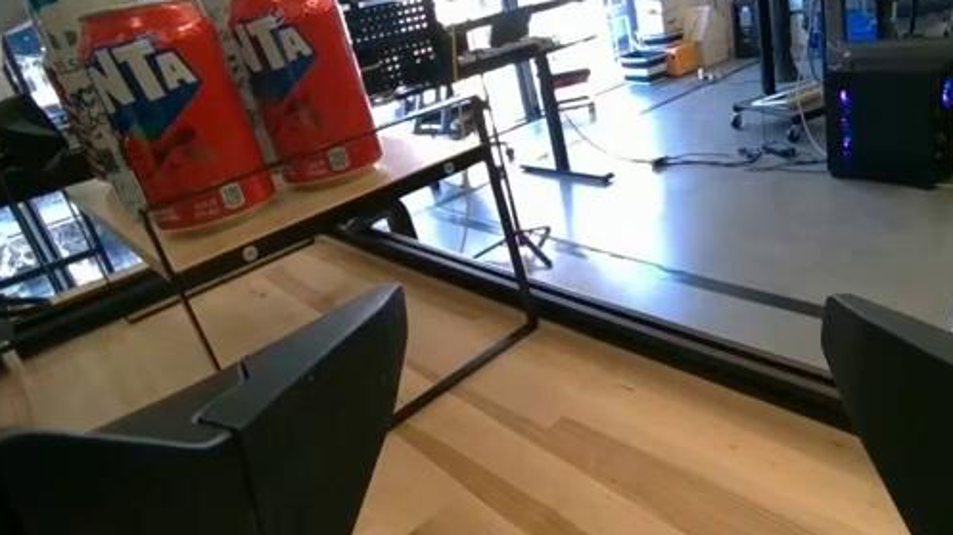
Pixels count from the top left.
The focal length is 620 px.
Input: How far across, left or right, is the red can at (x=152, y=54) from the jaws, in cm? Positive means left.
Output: 22.2
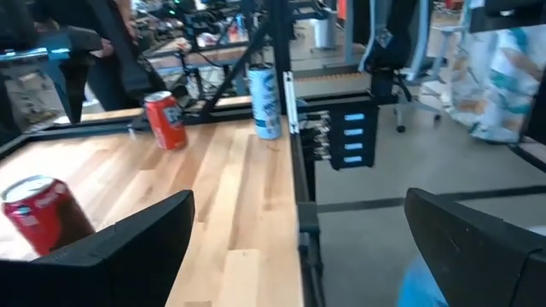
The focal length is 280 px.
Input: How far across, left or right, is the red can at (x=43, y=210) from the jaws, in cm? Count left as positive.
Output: 28.3
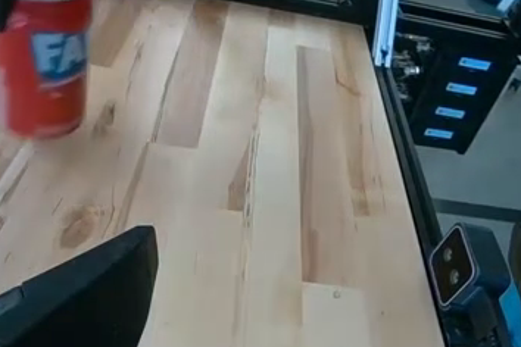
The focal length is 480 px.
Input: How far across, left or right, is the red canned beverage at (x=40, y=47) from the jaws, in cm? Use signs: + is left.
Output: 17.1
